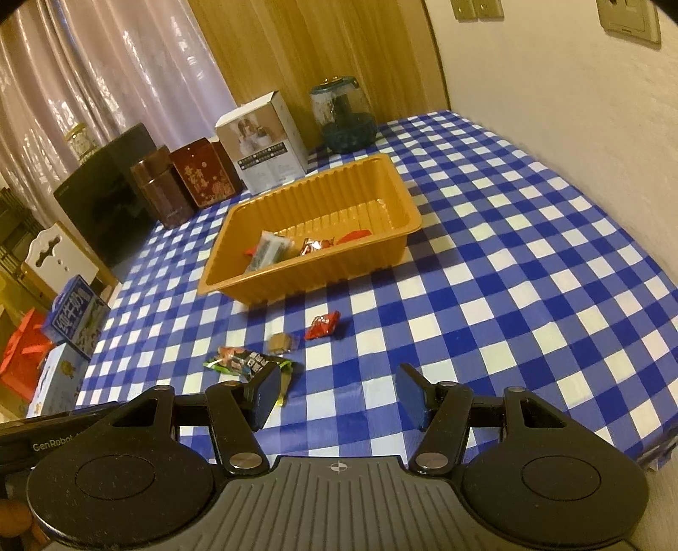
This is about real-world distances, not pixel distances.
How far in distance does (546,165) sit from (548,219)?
162mm

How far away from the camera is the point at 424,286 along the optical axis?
0.332 m

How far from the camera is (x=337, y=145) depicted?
637 millimetres

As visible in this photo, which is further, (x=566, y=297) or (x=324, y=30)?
(x=324, y=30)

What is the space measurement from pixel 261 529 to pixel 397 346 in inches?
10.37

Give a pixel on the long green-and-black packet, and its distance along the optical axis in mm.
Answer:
[245,364], 308 mm

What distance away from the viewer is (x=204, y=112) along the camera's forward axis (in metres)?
1.309

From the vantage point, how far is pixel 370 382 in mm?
275

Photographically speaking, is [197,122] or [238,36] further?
[197,122]

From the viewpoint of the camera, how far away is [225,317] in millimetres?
408

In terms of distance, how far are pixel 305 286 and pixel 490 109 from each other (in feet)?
1.695

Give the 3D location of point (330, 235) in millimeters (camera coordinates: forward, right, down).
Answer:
(456, -11, -84)

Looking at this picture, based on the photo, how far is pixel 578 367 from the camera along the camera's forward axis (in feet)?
0.685

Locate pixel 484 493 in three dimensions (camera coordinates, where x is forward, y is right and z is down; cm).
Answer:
(4.5, 2.7, 3.6)

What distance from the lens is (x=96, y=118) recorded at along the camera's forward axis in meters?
1.107

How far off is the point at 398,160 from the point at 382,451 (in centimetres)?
50.5

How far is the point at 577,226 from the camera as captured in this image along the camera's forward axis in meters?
0.309

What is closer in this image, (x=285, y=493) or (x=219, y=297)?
(x=285, y=493)
